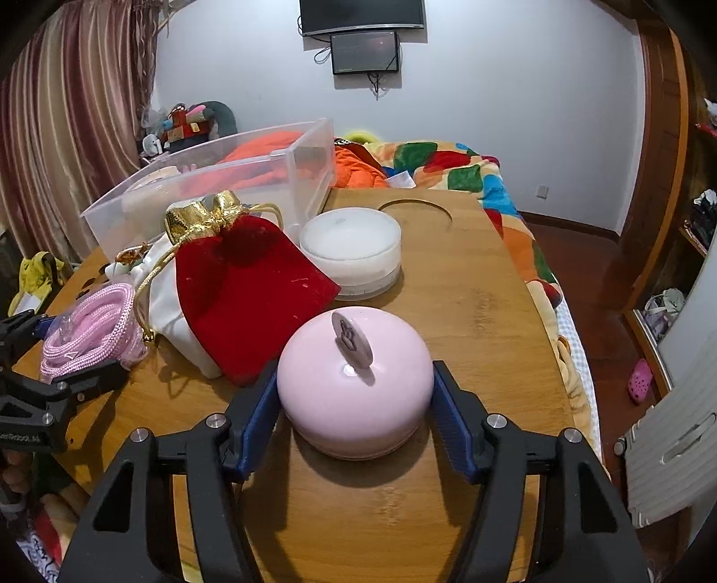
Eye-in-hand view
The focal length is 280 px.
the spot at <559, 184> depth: 1.453 meters
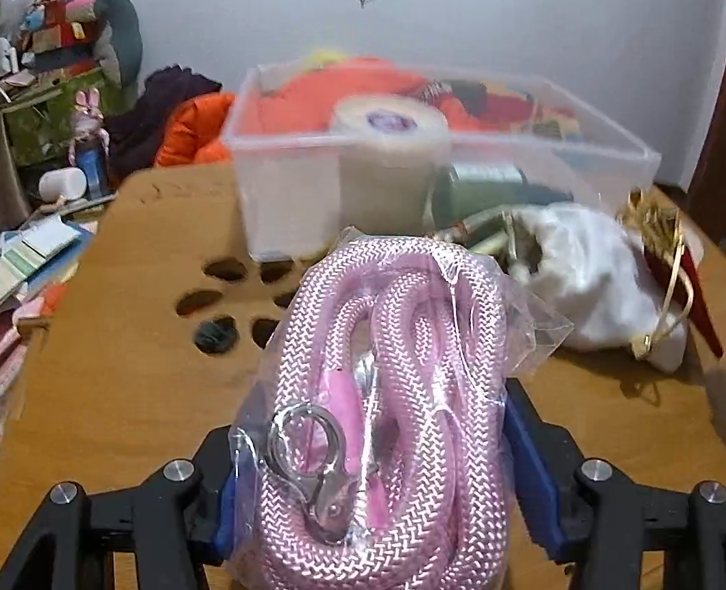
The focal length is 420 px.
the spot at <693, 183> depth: 1.888 meters
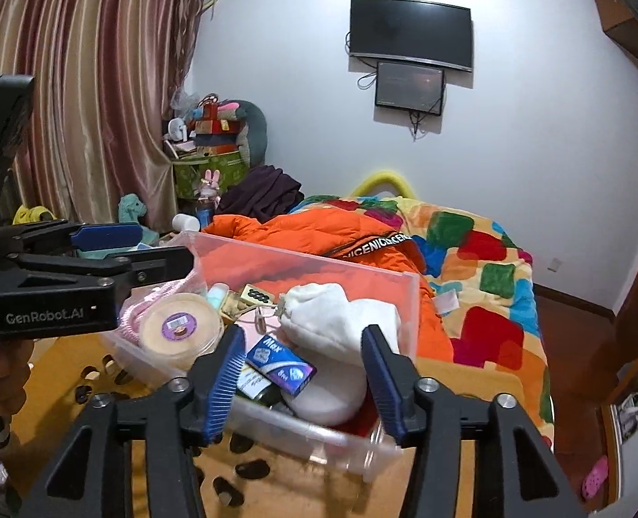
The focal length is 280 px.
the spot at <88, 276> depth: 0.082 meters
